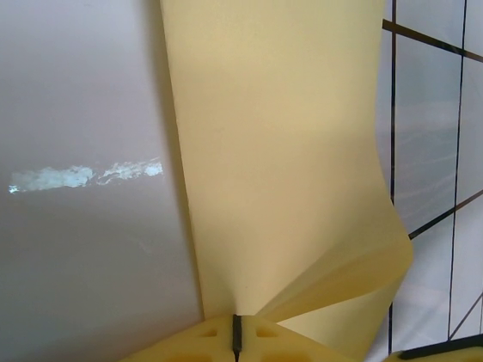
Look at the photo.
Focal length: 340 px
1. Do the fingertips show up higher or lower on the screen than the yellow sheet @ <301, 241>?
Lower.
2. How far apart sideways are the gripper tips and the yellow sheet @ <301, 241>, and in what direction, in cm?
Right by 2.1 centimeters.
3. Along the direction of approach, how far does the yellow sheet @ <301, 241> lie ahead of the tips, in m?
0.027 meters.
